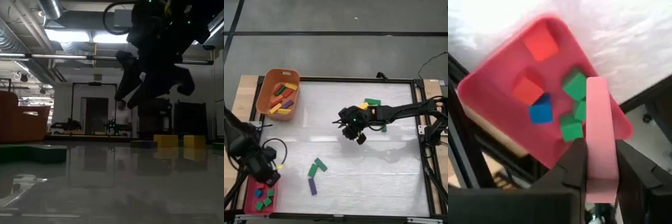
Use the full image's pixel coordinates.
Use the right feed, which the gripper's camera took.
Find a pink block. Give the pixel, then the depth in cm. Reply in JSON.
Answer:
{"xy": [598, 127], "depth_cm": 10.2}

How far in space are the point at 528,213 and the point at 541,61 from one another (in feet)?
0.810

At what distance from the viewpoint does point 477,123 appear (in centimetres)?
31.6

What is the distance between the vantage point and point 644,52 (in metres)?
0.278

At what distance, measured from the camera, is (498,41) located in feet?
0.826

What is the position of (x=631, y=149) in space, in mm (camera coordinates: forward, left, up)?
(87, -32, -16)

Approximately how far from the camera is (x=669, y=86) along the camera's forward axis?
30.7cm

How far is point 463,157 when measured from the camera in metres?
0.188

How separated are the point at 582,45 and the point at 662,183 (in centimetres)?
23.3

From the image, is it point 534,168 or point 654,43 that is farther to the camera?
point 534,168

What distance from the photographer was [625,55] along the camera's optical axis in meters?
0.278

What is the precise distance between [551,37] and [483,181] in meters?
0.173

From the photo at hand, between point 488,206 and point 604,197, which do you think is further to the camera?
point 604,197

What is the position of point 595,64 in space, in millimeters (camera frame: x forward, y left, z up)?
(283, -51, 67)

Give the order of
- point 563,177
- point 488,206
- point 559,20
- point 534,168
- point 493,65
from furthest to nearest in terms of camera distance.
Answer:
1. point 534,168
2. point 493,65
3. point 559,20
4. point 563,177
5. point 488,206

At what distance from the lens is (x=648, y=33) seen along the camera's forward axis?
26.3 cm

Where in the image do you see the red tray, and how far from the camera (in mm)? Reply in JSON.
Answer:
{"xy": [476, 93], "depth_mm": 248}

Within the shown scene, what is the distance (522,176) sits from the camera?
353 mm

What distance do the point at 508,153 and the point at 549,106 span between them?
13.2 cm
